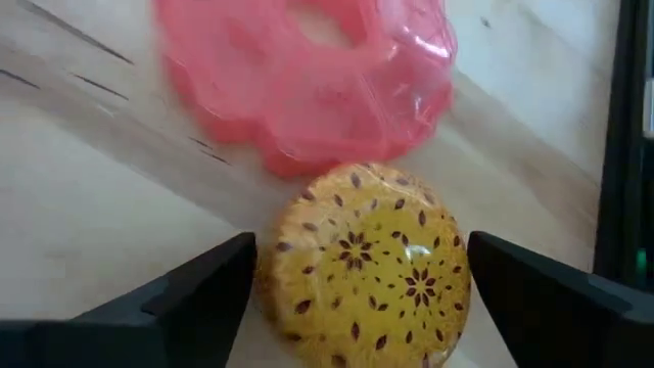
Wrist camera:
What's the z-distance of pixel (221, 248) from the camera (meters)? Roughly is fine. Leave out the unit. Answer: 0.09
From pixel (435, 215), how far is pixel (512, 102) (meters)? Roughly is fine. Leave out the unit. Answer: 0.13
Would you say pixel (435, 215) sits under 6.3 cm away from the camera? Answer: Nope.
